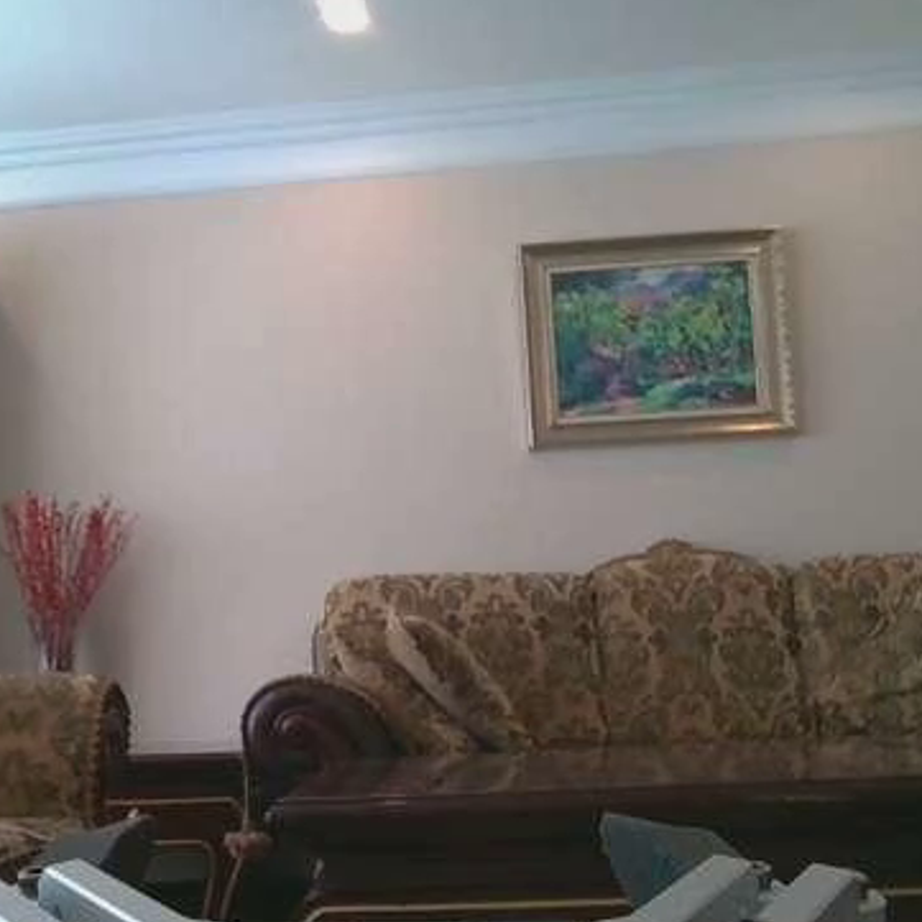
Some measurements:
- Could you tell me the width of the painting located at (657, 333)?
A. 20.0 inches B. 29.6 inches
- B. 29.6 inches
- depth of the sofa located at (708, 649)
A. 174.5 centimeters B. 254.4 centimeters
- B. 254.4 centimeters
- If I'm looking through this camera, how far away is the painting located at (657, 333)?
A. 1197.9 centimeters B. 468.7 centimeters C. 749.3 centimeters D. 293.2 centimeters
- D. 293.2 centimeters
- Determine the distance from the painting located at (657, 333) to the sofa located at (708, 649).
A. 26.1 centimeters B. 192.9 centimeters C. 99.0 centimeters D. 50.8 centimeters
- C. 99.0 centimeters
